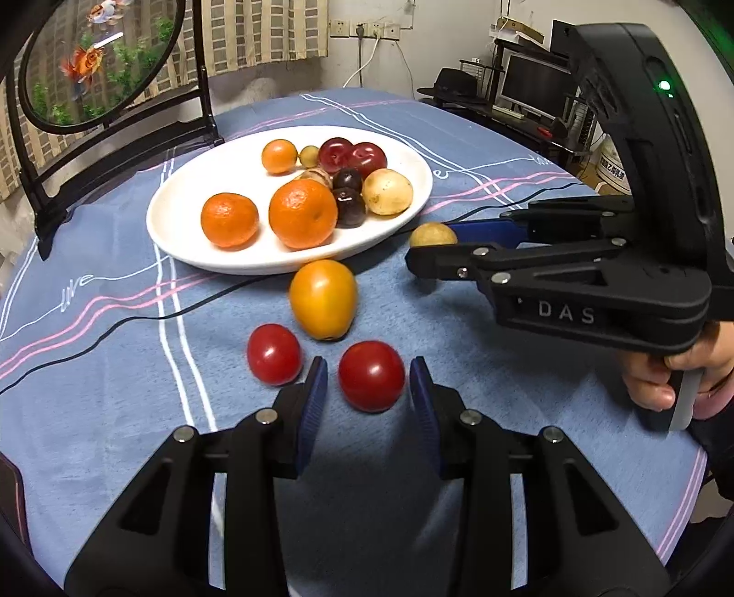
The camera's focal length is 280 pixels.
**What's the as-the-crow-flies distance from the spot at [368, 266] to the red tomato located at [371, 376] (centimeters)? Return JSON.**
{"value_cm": 9.0}

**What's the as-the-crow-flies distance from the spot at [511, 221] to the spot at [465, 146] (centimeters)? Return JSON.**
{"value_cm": 26.2}

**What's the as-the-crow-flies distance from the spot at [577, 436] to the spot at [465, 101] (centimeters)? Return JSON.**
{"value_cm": 124.3}

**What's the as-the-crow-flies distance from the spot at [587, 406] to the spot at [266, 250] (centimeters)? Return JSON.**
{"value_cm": 23.8}

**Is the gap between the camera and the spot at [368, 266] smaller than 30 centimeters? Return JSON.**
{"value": true}

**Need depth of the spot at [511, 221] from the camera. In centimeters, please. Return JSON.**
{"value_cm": 14.0}

